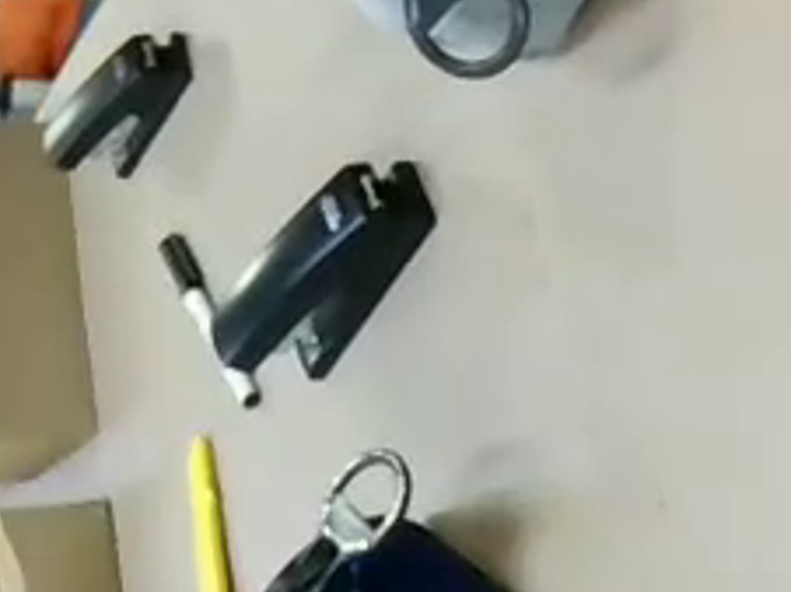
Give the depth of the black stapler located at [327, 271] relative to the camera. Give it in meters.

0.509 m.

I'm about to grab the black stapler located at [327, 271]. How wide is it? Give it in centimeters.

5.1 cm.

